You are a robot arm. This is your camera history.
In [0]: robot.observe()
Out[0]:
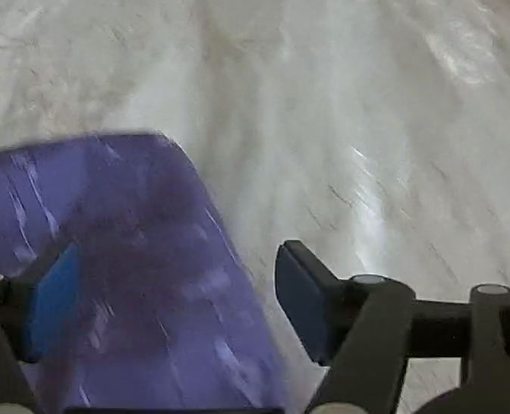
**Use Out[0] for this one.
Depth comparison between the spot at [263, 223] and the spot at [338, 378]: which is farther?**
The spot at [263, 223].

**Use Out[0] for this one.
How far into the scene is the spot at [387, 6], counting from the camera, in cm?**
About 32.4 centimetres.

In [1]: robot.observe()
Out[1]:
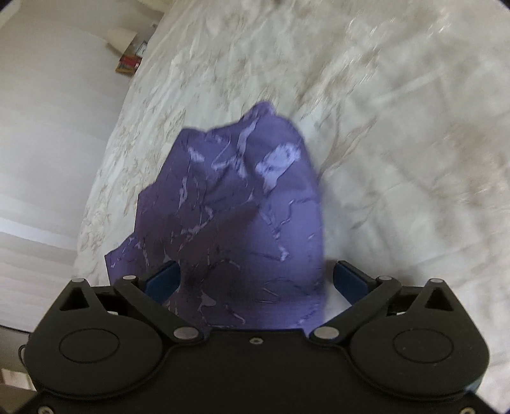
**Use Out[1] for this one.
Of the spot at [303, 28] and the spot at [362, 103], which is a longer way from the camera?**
The spot at [303, 28].

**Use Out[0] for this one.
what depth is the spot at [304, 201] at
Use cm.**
About 24.3 centimetres.

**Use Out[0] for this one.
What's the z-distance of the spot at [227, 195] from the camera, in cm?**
About 25.2 centimetres.

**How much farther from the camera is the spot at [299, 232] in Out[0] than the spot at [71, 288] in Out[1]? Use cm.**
16.4 centimetres.

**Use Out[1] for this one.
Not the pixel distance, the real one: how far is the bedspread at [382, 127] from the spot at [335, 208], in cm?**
About 6.6 centimetres.

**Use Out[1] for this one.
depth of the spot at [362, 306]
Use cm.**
About 6.9 centimetres.

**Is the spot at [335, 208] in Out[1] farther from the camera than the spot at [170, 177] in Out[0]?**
No.

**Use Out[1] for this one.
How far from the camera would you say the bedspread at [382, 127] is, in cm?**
About 14.0 centimetres.

